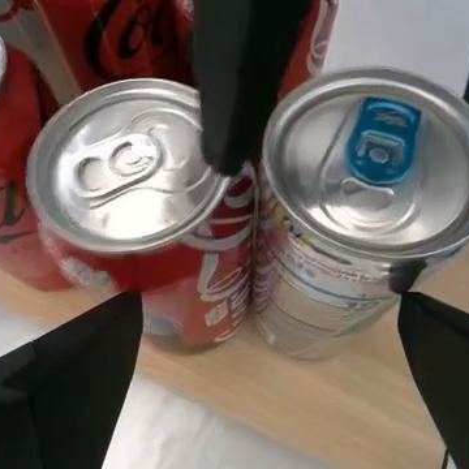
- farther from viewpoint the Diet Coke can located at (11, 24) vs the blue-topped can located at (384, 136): the Diet Coke can
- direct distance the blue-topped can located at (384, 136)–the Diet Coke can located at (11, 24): 0.21 m
